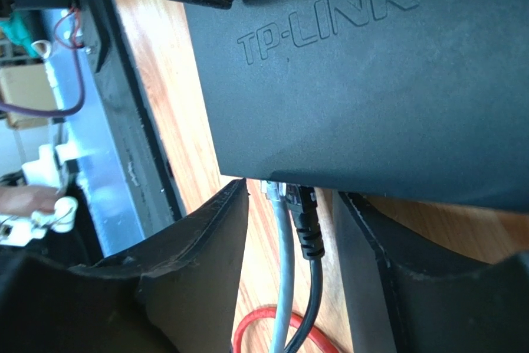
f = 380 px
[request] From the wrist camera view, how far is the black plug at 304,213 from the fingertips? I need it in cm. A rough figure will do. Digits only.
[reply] 1
